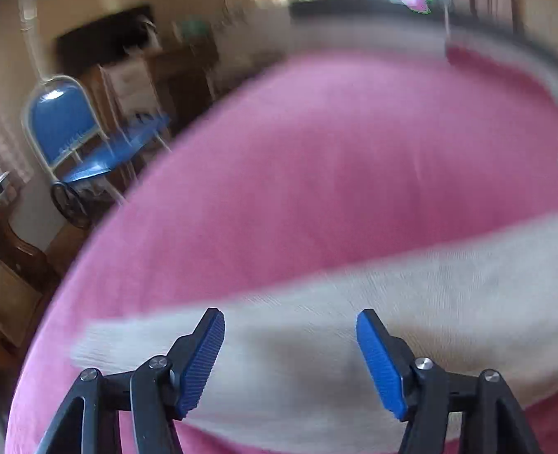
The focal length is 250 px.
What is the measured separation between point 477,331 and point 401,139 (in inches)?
9.78

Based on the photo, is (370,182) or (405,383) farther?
(370,182)

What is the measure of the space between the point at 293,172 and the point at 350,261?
119 millimetres

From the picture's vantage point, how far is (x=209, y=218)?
0.217 meters

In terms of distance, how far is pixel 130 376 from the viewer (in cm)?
6.7

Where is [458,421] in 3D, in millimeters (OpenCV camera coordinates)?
(91, 97, 76)

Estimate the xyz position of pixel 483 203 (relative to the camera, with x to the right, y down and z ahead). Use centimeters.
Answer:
(19.3, -2.6, 18.5)

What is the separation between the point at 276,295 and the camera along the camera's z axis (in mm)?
153

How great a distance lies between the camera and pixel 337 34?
117.8 cm

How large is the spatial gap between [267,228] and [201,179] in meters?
0.116

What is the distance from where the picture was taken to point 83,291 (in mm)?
187

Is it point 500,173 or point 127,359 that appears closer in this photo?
point 127,359

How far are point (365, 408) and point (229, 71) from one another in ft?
5.816

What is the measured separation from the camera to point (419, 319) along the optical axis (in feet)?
0.391

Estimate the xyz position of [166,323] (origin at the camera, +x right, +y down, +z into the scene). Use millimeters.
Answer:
(-76, 63, 150)

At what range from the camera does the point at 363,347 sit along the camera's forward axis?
0.330 feet

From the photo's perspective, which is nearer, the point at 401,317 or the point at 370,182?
the point at 401,317

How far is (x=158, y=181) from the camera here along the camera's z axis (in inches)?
11.39

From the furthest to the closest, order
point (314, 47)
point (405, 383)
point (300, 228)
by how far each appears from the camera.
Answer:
point (314, 47)
point (300, 228)
point (405, 383)

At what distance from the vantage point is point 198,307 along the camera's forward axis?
15.5 cm

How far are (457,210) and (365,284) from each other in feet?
0.390

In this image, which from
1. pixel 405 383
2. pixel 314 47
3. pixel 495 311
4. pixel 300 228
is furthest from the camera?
pixel 314 47

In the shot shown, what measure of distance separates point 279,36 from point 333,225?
1699 mm
